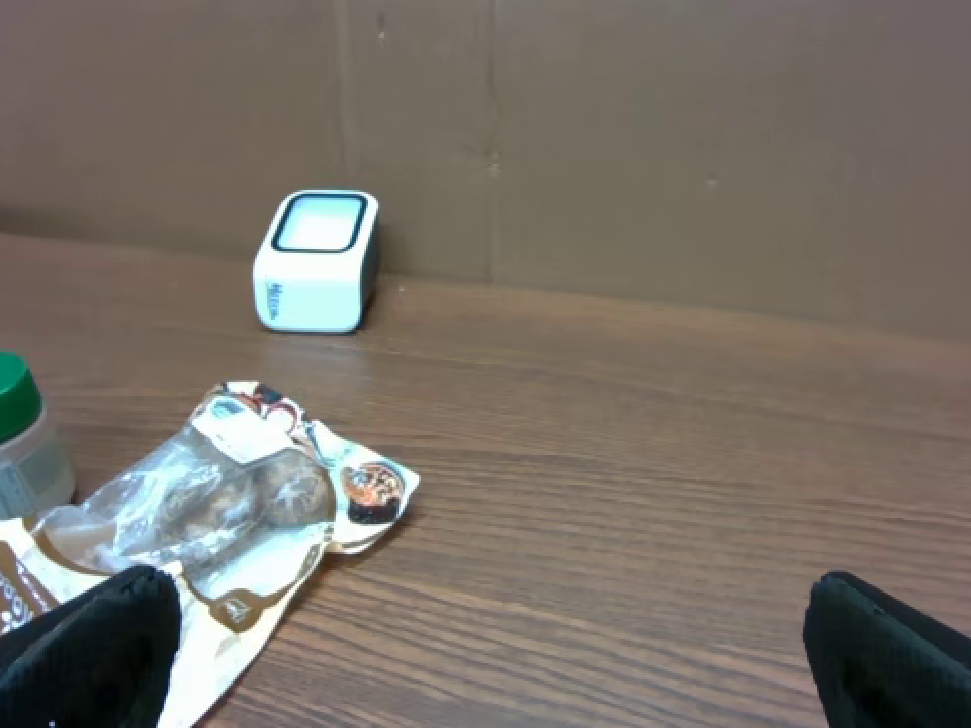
Operator: For the shortest reach from an image edge to the packet seen at (255, 494), should the arm enter from the left or right edge? Format: JSON
Robot: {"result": "left"}
Operator: If a rail moved the gripper sideways until it reached the packet seen at (255, 494), would it carry the gripper right or left in the camera image? Format: JSON
Robot: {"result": "left"}
